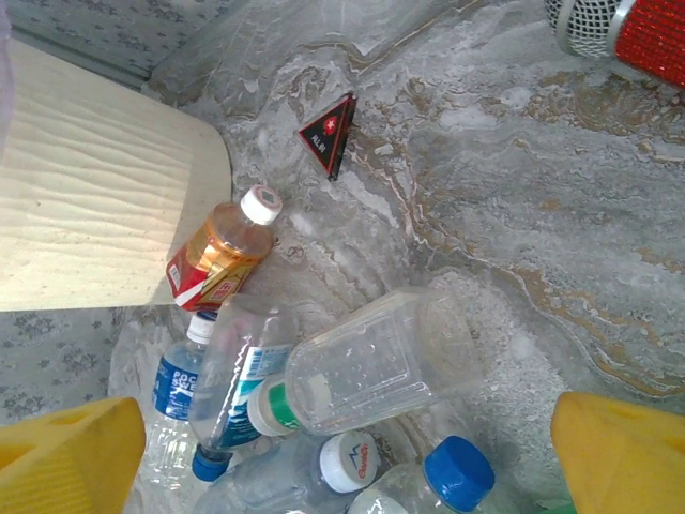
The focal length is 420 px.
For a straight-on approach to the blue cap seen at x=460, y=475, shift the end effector 5.3cm right and 10.1cm down.
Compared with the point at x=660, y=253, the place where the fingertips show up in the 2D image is lower.
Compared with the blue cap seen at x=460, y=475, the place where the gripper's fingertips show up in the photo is higher.
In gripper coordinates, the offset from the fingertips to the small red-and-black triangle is 1.5cm left, 1.8cm up and 26.9cm forward.
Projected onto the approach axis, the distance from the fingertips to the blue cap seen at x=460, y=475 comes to 6.1cm.
